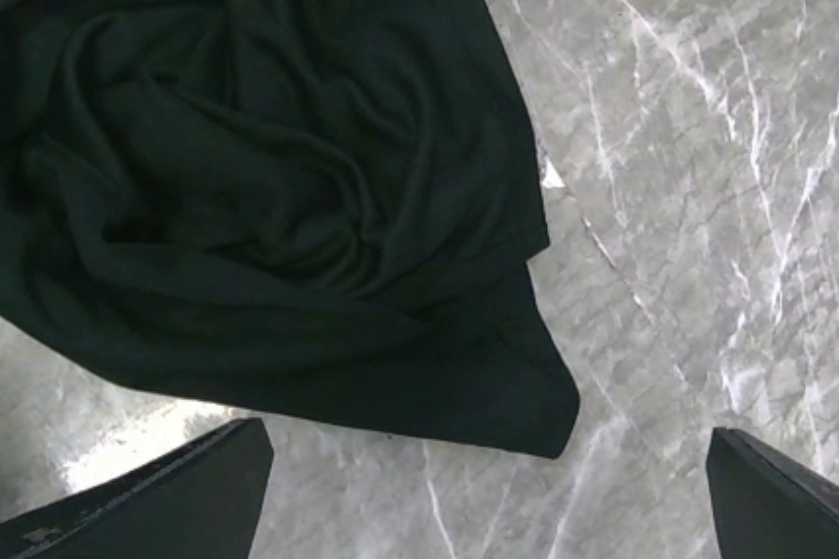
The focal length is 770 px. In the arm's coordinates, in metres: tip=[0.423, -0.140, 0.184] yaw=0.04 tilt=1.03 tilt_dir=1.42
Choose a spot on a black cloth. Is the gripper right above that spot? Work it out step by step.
Black cloth: at (211, 132)
Going straight down, the gripper lands at: (384, 440)
Offset right in the picture ≈ -0.066 m
Offset up in the picture ≈ 0.100 m
Picture right, in the arm's axes = (cos(yaw), sin(yaw)) = (cos(0.04), sin(0.04)) = (0.999, 0.040)
Picture up, in the arm's axes = (-sin(yaw), cos(yaw)) = (-0.040, 0.999)
Move = offset right × picture right + offset up × picture up = -0.066 × (0.999, 0.040) + 0.100 × (-0.040, 0.999) = (-0.070, 0.097) m
Target = tip + move = (0.423, -0.140) + (-0.070, 0.097) = (0.353, -0.043) m
Length of the move = √((-0.070)² + 0.097²) = 0.120 m
Lined up (within 0.02 m)? 0.120 ≥ 0.02, so no
